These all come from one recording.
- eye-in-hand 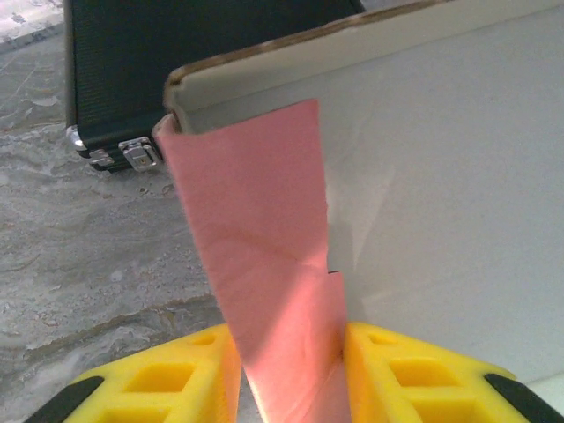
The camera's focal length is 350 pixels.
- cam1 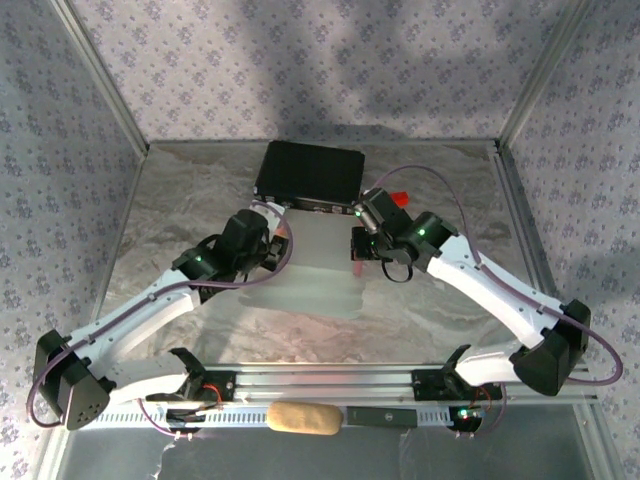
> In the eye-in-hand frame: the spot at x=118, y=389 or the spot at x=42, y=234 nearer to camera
the spot at x=118, y=389
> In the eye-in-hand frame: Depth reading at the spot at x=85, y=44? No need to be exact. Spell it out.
thirty-three centimetres
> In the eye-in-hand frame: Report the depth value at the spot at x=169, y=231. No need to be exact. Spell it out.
thirty-two centimetres
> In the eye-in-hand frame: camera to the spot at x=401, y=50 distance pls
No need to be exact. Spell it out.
eight centimetres
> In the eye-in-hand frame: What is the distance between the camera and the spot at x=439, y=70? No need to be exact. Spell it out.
nine centimetres
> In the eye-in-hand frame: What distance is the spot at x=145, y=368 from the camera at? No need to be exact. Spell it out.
seven centimetres
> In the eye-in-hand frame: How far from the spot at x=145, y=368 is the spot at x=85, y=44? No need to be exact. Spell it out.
thirty-six centimetres
